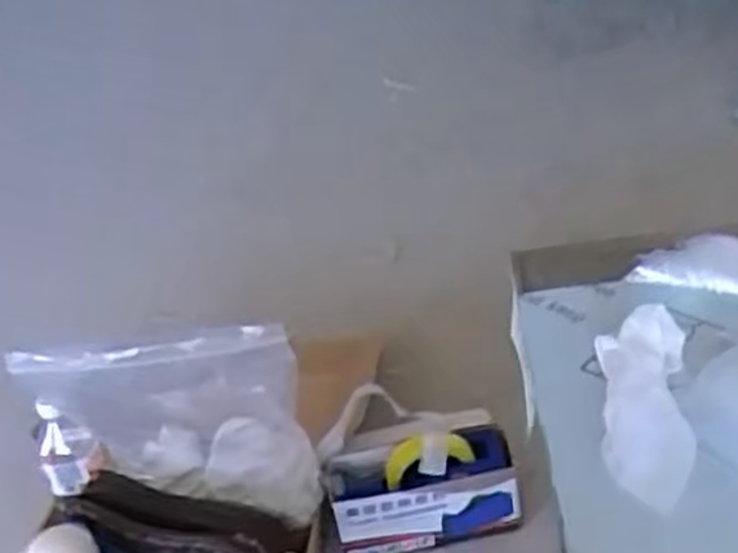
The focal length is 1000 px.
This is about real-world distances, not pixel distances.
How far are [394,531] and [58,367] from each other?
0.409 m

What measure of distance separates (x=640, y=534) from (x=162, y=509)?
613 millimetres

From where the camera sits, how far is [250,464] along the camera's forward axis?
1.070m

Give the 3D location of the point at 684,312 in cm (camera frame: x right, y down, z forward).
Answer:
(22.1, 2.5, 68.9)

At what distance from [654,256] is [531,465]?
538mm

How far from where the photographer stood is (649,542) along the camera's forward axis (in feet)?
1.813

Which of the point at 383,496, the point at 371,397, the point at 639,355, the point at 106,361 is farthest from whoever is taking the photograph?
the point at 371,397

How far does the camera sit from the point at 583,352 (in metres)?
0.692

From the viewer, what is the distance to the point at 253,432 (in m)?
1.116

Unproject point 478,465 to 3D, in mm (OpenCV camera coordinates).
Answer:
(121, 208, 1089)

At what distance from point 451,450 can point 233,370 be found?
0.276 m

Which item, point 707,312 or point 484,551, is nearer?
point 707,312

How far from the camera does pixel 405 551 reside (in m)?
1.134

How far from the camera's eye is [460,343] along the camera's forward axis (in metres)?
1.411

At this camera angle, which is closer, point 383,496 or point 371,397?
point 383,496

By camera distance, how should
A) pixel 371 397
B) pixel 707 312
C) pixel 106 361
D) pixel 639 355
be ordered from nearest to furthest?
pixel 639 355 < pixel 707 312 < pixel 106 361 < pixel 371 397

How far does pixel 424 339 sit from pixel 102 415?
20.80 inches

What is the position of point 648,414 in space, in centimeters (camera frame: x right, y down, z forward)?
(16.7, 8.3, 59.0)

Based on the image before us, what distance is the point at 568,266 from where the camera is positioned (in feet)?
2.585

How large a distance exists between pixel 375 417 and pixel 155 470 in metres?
0.280

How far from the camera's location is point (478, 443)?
1.112 meters

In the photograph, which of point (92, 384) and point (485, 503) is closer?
point (92, 384)

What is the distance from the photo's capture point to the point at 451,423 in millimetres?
1178
